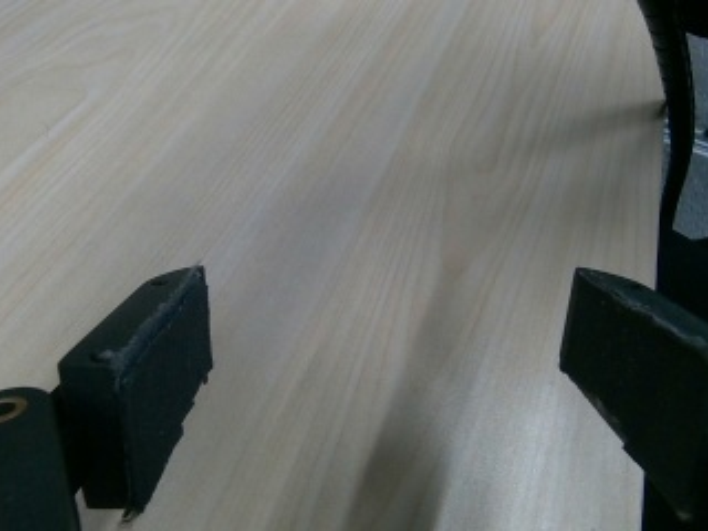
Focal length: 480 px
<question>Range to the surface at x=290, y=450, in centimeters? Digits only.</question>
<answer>13.2</answer>
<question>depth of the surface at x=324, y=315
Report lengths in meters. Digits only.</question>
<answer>0.153</answer>
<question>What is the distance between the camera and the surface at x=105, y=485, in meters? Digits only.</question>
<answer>0.066</answer>
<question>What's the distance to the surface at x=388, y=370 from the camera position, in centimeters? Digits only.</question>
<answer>14.6</answer>
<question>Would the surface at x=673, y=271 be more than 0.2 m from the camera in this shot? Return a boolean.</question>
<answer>true</answer>
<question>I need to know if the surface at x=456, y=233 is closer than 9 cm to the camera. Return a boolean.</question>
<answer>false</answer>
